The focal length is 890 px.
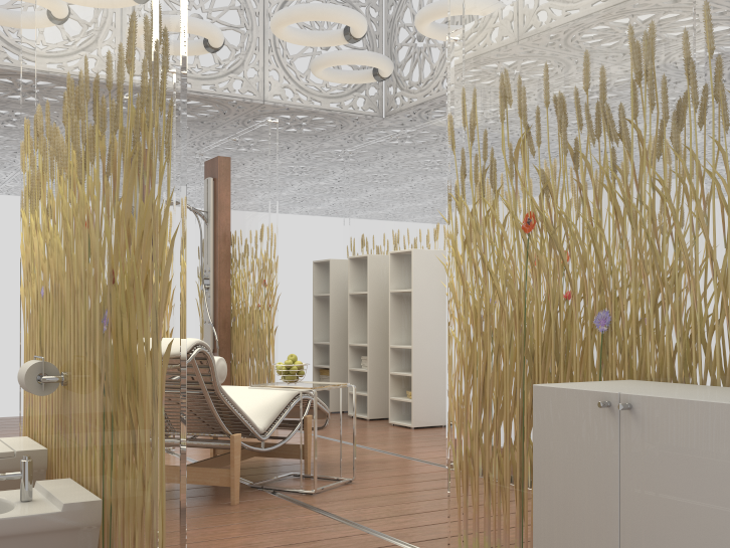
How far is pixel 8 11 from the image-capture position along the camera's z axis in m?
6.43

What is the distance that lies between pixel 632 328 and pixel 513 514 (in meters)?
0.79

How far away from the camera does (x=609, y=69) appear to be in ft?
8.49

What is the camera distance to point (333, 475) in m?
5.09

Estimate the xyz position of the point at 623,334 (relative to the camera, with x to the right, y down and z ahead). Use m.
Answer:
(0.73, 0.17, 2.50)

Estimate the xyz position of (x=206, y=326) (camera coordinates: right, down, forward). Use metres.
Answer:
(-1.48, 0.49, 8.30)

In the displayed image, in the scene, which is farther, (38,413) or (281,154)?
(281,154)

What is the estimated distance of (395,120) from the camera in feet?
28.1

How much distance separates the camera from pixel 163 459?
224 centimetres

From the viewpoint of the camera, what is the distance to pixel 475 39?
3.14 m

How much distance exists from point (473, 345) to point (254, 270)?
16.1 feet

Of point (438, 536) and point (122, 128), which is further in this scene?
point (438, 536)

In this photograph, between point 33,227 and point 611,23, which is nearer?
point 611,23

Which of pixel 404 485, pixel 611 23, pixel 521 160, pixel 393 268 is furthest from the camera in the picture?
pixel 393 268

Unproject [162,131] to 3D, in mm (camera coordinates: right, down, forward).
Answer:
(-527, -370, 2333)

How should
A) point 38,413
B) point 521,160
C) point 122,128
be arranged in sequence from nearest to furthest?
point 122,128, point 521,160, point 38,413

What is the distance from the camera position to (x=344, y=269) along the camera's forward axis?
8576 millimetres

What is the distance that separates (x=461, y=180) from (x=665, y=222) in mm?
932

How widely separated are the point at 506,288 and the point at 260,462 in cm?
305

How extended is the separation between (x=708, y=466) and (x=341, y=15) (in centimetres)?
511

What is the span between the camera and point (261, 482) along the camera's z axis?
4.74m

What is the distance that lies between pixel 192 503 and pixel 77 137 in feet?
6.96

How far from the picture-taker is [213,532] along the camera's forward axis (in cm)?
370
